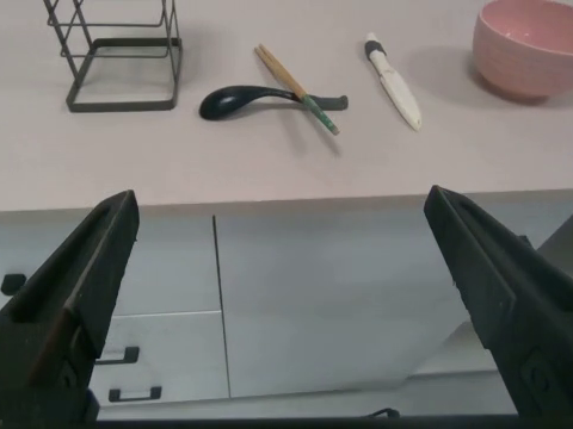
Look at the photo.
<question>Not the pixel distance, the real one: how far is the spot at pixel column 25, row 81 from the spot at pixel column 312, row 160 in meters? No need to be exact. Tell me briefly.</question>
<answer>approx 0.34 metres</answer>
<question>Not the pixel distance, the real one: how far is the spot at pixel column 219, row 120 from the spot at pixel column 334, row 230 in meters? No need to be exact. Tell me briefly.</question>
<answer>approx 0.16 metres</answer>
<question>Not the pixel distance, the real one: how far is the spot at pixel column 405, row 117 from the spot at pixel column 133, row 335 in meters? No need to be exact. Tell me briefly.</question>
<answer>approx 0.47 metres</answer>
